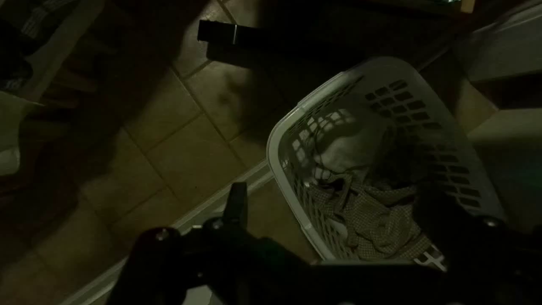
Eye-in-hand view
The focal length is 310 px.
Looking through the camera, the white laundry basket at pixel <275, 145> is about 704 mm away.
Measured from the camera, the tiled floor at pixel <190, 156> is 1398 mm away.
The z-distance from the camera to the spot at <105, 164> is 1402 mm.
